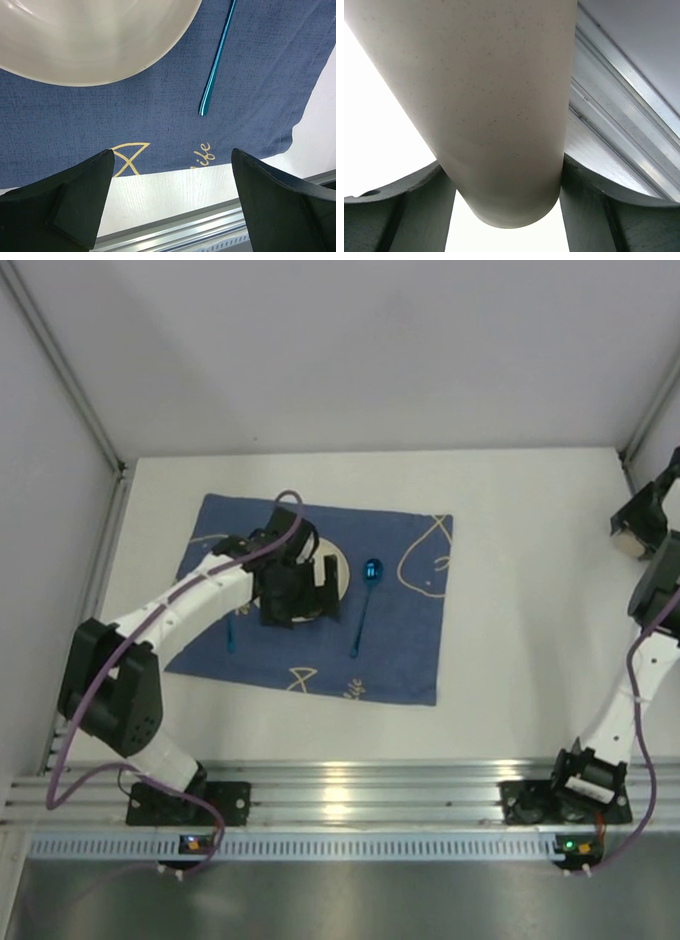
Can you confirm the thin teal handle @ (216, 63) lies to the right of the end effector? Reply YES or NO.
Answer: YES.
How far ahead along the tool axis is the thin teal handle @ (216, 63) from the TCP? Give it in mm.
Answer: 108 mm forward.
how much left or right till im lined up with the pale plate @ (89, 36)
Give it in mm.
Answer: Estimate: 68 mm to the left.
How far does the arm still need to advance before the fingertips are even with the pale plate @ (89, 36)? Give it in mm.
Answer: 81 mm forward.
